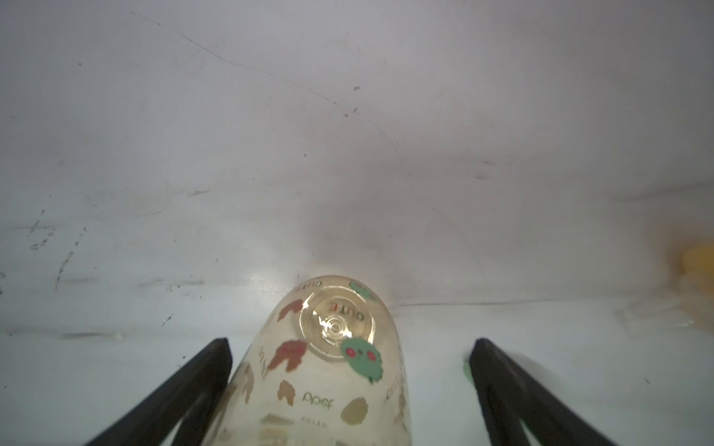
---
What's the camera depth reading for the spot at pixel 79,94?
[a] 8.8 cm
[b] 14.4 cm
[b] 14.4 cm
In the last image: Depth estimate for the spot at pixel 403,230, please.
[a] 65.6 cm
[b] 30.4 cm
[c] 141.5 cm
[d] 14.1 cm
[d] 14.1 cm
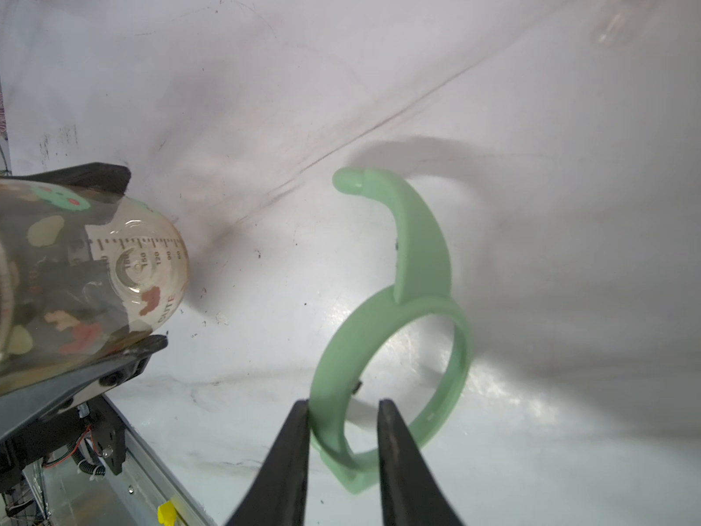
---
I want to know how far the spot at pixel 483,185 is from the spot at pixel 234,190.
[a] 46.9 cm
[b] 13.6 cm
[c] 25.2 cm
[b] 13.6 cm
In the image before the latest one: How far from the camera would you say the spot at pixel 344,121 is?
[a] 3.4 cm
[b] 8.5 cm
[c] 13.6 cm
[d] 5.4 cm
[c] 13.6 cm
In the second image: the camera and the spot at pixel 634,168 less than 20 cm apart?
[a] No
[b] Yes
[b] Yes
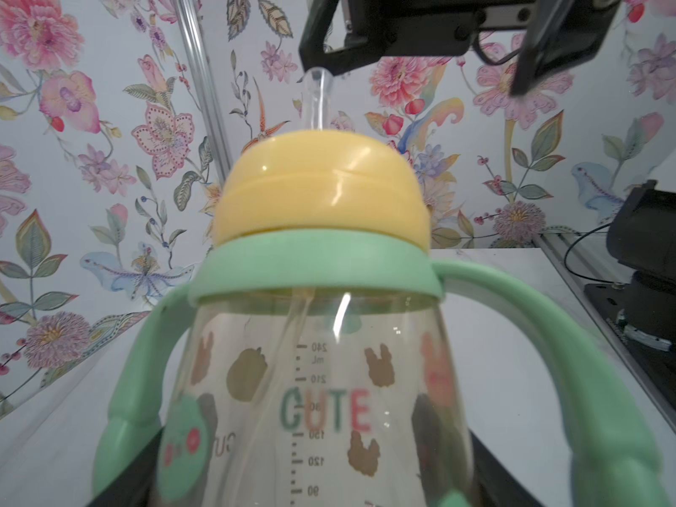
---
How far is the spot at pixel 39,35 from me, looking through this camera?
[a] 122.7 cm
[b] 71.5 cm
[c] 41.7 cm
[c] 41.7 cm
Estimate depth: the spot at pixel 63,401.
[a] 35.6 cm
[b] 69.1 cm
[a] 35.6 cm
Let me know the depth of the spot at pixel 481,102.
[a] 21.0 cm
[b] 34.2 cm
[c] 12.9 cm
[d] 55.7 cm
[d] 55.7 cm
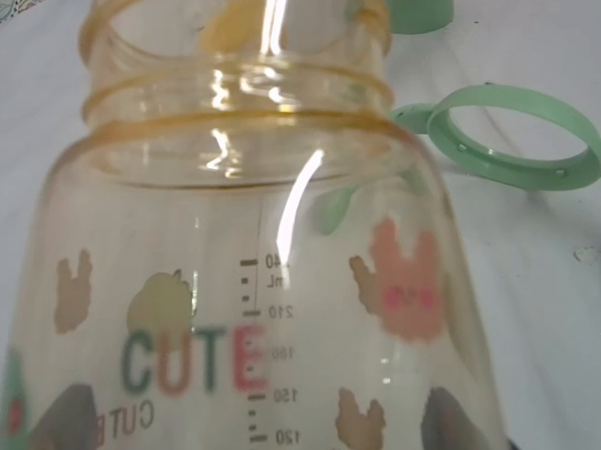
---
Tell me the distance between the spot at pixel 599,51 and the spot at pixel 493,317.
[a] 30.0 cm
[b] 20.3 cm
[b] 20.3 cm
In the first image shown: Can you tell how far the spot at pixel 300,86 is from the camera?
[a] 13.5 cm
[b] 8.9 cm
[a] 13.5 cm
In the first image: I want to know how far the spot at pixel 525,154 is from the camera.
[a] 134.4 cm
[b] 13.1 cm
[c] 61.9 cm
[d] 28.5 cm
[b] 13.1 cm
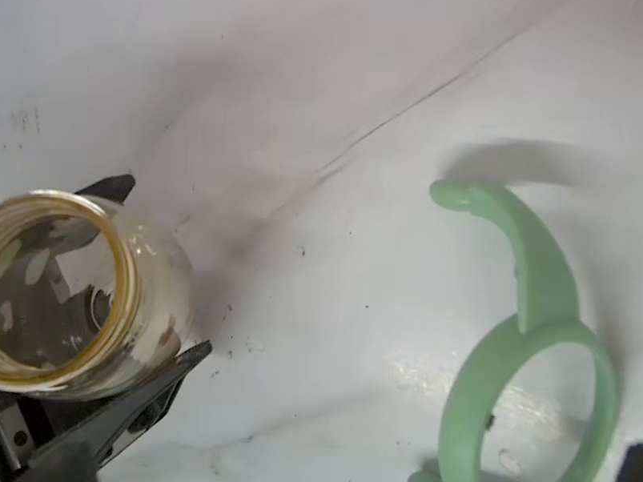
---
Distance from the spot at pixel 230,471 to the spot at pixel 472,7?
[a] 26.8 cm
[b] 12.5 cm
[a] 26.8 cm
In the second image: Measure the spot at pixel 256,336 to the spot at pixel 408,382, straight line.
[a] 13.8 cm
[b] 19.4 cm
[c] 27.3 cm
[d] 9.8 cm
[d] 9.8 cm
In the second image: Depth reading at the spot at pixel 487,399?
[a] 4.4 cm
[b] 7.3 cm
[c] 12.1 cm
[c] 12.1 cm
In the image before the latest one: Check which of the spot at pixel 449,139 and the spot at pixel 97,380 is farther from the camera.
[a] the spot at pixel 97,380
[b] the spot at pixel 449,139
[b] the spot at pixel 449,139
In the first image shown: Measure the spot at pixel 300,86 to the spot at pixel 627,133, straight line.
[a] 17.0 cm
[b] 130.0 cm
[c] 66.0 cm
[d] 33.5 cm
[a] 17.0 cm
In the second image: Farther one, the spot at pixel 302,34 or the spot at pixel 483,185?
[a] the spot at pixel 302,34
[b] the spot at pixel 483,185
[a] the spot at pixel 302,34
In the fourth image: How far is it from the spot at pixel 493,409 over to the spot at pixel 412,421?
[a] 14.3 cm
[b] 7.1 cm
[b] 7.1 cm
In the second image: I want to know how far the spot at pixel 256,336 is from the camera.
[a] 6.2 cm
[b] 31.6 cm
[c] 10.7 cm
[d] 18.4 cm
[d] 18.4 cm
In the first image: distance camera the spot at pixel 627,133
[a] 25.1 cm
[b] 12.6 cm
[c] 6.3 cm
[b] 12.6 cm
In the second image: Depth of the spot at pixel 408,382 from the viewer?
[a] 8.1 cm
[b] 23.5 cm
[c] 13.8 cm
[c] 13.8 cm
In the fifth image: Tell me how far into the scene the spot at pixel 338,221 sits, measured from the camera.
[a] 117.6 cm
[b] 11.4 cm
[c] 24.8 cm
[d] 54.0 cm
[c] 24.8 cm
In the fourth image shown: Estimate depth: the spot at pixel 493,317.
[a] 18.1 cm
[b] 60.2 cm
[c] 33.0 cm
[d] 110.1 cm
[a] 18.1 cm
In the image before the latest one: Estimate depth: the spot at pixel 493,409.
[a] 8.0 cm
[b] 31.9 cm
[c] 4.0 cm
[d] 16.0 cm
[d] 16.0 cm
